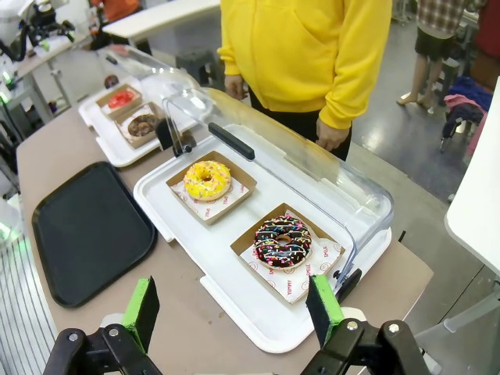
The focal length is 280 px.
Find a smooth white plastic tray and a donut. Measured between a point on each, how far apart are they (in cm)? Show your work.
Smooth white plastic tray: at (248, 301), depth ≈ 42.3 cm
Donut: at (287, 228), depth ≈ 46.0 cm
Gap in the image plane ≈ 12.8 cm
Depth gap = 46.0 - 42.3 = 3.7 cm
Straight-line distance = sqrt(gap in the image plane^2 + depth gap^2) = sqrt(12.8^2 + 3.7^2) = 13.3 cm
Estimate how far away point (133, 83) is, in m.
0.932
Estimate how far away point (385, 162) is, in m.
1.697
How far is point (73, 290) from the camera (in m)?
0.455
